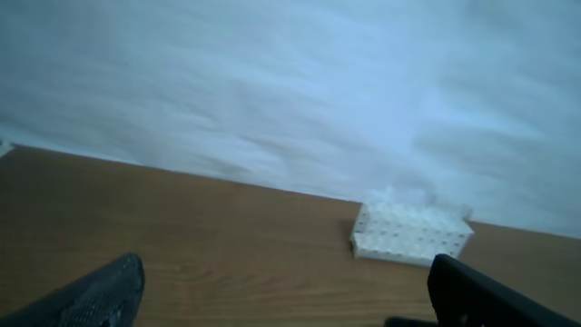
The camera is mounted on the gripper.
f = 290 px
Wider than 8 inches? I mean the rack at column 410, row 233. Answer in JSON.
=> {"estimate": false}
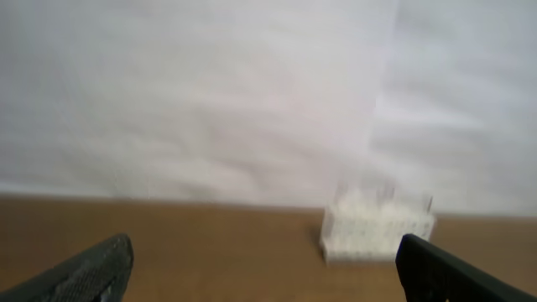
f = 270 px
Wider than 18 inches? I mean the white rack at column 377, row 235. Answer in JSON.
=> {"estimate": false}
